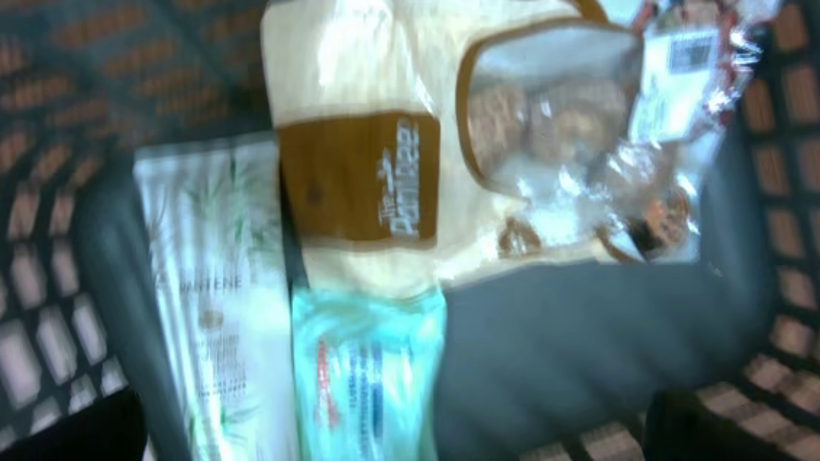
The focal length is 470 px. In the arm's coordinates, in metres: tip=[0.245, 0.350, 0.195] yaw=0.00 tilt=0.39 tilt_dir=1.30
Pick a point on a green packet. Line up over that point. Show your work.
Green packet: pixel (368, 341)
Spot straight below the gripper: (356, 290)
Error right in the image: about 0.007 m
Error up in the image: about -0.028 m
Image right, in the arm's axes = (cos(yaw), sin(yaw)) = (cos(0.00), sin(0.00)) = (1.000, 0.000)
Image up, in the arm's axes = (-sin(yaw), cos(yaw)) = (0.000, 1.000)
Move = error right * image right + error up * image up = 0.007 * (1.000, 0.000) + (-0.028) * (0.000, 1.000) = (0.007, -0.028) m
Target = tip + move = (0.245, 0.350) + (0.007, -0.028) = (0.252, 0.322) m
Distance to move = sqrt(0.007^2 + (-0.028)^2) = 0.029 m
Already lined up (within 0.02 m)? 0.029 >= 0.02, so no
